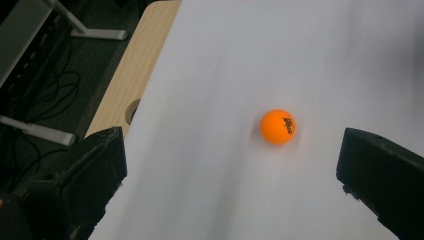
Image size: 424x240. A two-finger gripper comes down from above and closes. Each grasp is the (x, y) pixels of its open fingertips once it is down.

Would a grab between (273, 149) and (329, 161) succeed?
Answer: No

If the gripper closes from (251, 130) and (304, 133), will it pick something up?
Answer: Yes

